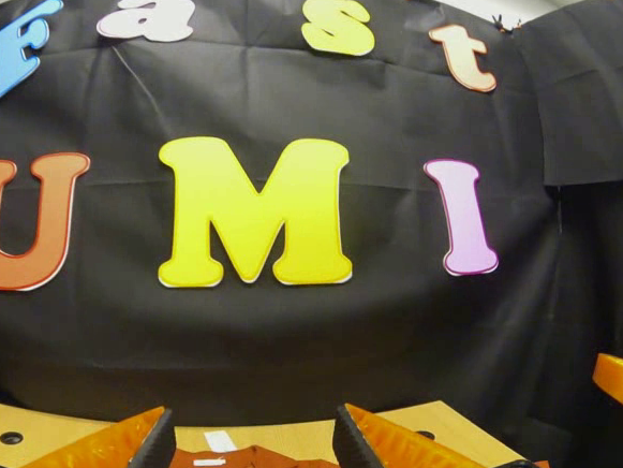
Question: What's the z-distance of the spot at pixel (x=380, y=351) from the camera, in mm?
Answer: approx. 665 millimetres

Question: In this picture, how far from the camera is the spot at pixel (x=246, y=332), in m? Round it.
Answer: approx. 0.58 metres

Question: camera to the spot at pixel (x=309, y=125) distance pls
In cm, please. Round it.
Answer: approx. 67 centimetres

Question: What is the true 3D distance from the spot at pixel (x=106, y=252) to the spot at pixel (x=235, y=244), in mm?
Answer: approx. 237 millimetres

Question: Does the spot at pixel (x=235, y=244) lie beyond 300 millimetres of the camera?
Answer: yes

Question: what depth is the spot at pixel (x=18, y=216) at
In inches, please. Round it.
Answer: approx. 19 inches

